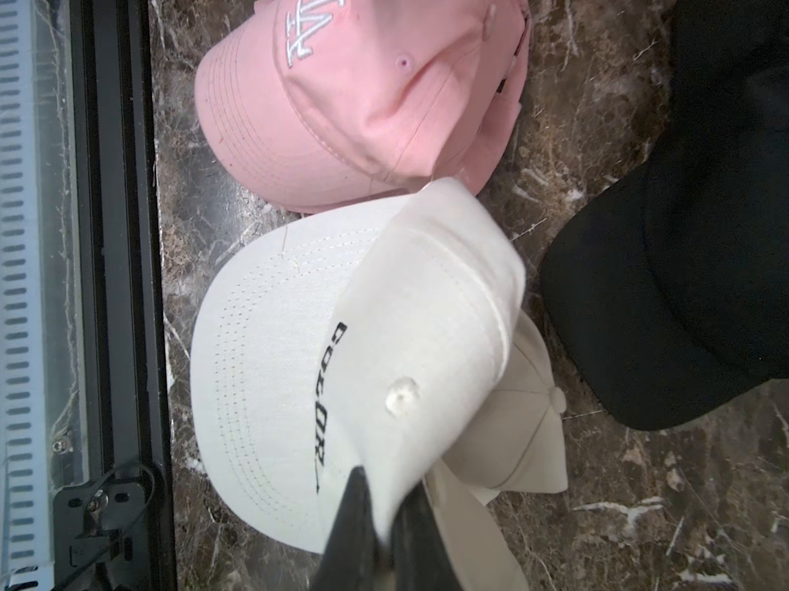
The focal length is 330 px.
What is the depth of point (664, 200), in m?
0.23
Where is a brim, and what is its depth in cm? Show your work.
Pixel: (657, 378)
Edges: (580, 212), (693, 418)
Size in the image = √((693 - 580)² + (418 - 212)²) = 235 px
Actual size ≈ 17.2 cm
Depth = focal length · actual size / size in the image = 330 · 17.2 / 235 = 24.2 cm
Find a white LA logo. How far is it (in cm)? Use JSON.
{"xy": [314, 19], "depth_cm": 16.9}
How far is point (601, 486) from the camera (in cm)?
25.8
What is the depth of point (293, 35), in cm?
17.5
